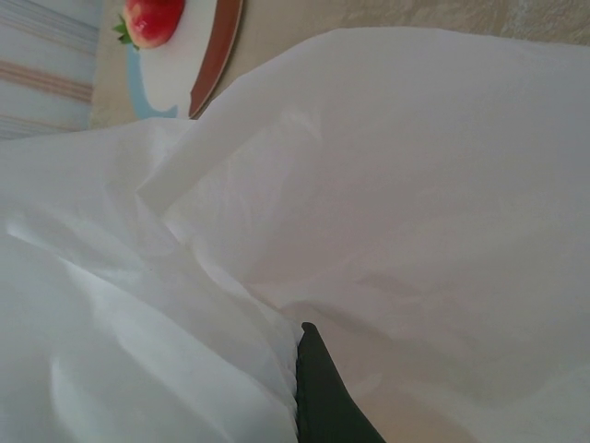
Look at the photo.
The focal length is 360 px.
point column 219, row 66 depth from viewpoint - 0.371 meters
d(point column 497, row 350, point column 513, row 108) - 0.128 meters
straight-line distance point column 326, row 20 to point column 97, row 41 - 0.571 meters
camera-to-point column 533, row 394 distance - 0.178 meters
more remote of point column 326, row 20 and point column 97, row 41 - Point column 97, row 41
